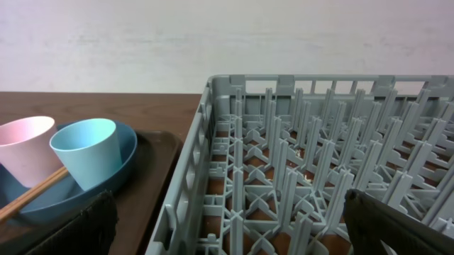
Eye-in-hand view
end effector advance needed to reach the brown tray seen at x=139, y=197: 17.7 centimeters
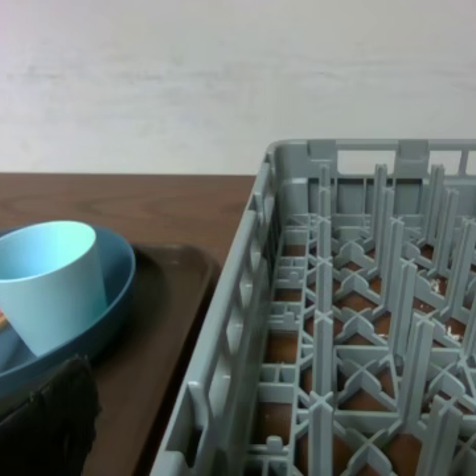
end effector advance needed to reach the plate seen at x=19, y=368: 12.4 centimeters
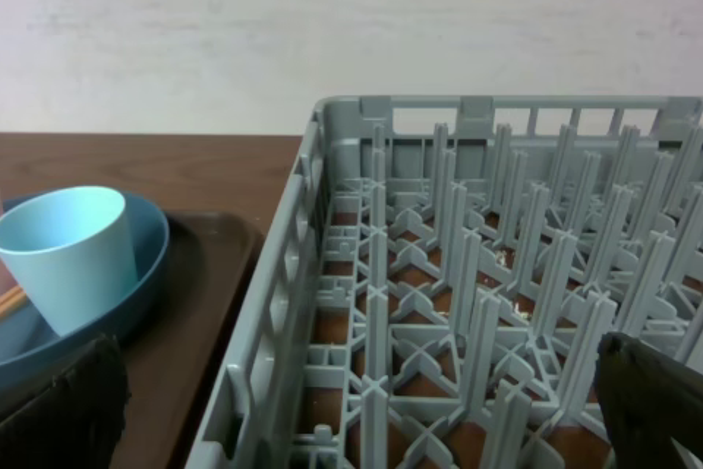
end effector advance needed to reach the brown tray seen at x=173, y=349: 17.7 centimeters
